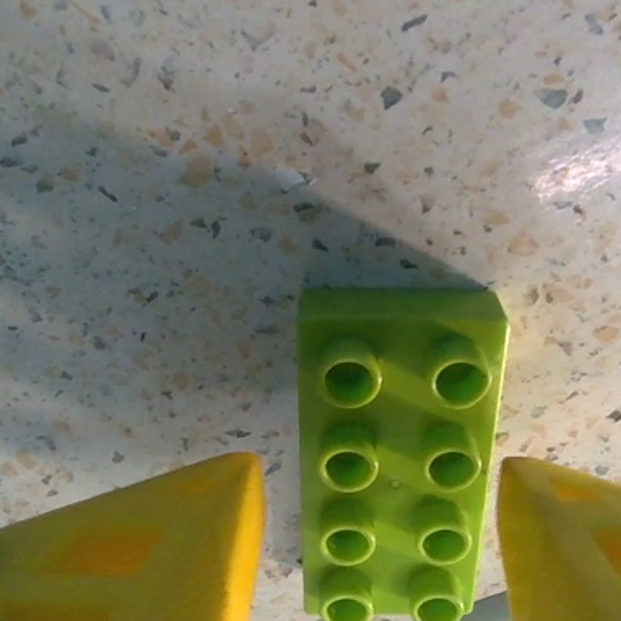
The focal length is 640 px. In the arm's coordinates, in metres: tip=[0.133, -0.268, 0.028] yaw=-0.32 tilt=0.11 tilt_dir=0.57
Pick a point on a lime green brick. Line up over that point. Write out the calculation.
Lime green brick: at (400, 368)
Spot straight below the gripper: (377, 464)
Offset right in the picture ≈ 0.003 m
Offset up in the picture ≈ 0.016 m
Picture right, in the arm's axes = (cos(yaw), sin(yaw)) = (cos(-0.32), sin(-0.32)) = (0.949, -0.315)
Picture up, in the arm's axes = (-sin(yaw), cos(yaw)) = (0.315, 0.949)
Move = offset right × picture right + offset up × picture up = 0.003 × (0.949, -0.315) + 0.016 × (0.315, 0.949) = (0.008, 0.014) m
New position = tip + move = (0.133, -0.268) + (0.008, 0.014) = (0.141, -0.254) m
Length of the move = √(0.008² + 0.014²) = 0.016 m
Already lined up (within 0.02 m)? 0.016 < 0.02, so yes
